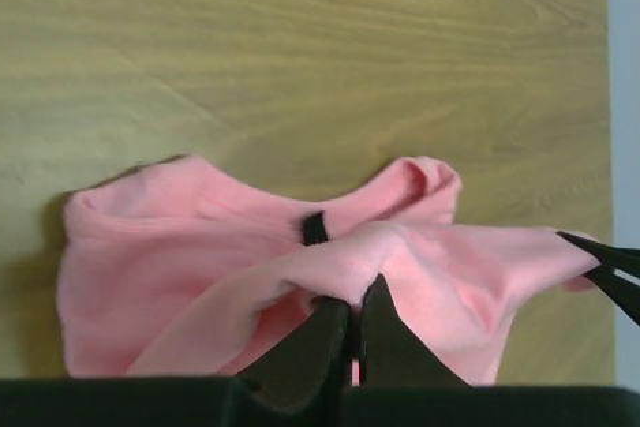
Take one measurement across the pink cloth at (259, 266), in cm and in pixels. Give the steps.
Physical span ≈ 19.9 cm
Edges: (62, 262), (582, 273)
Span in the image = √((582 − 62)² + (273 − 262)²) = 520 px
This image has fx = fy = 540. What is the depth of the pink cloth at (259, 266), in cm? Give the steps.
Distance from the camera = focal length × physical span ÷ span in the image = 540 × 19.9 ÷ 520 = 20.7 cm
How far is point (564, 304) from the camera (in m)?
0.541
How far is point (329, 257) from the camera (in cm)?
13.7
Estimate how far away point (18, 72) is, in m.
0.163
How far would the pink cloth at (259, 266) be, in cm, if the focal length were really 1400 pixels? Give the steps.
Distance from the camera = focal length × physical span ÷ span in the image = 1400 × 19.9 ÷ 520 = 53.6 cm
